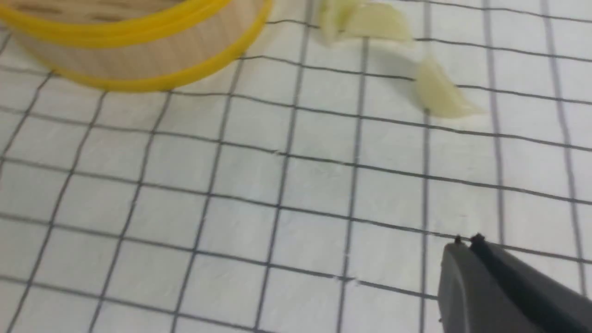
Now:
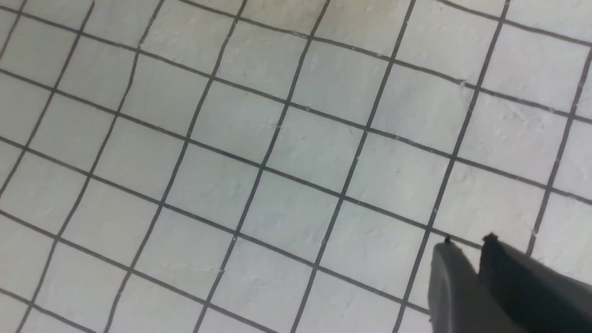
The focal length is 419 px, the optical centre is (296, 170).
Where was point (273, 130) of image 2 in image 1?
[130, 208]
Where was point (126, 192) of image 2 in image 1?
out of view
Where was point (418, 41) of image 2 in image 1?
[241, 127]
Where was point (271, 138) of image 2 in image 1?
[128, 214]
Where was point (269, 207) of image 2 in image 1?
[129, 273]
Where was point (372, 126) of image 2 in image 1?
[211, 193]
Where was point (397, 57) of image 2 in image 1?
[226, 140]
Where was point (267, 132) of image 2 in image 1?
[124, 211]
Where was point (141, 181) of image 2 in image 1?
[8, 270]
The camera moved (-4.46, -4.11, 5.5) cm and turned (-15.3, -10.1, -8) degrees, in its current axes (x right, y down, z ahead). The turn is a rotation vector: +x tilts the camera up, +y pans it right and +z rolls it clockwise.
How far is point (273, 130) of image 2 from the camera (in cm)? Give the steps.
Same point in image 1: (130, 208)
Lens distortion: small
Without the rotation = (130, 208) rotated by (15.3, 10.1, 8) degrees = (213, 78)
Disparity in x = 213 − 273 = -60 px
Pixels from centre = 213 − 296 = -83 px
Depth = (focal length × move right − pixels from centre × move ahead) ÷ disparity = (419 × (-4.46) − (-83) × 5.5) ÷ (-60) = (-1868.74 − (-456.5)) ÷ (-60) = -1412.24 ÷ (-60) = 23.5 cm
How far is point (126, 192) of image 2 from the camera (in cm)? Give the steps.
Same point in image 1: out of view, so can't triangulate
Estimated depth ≈ 24.3 cm
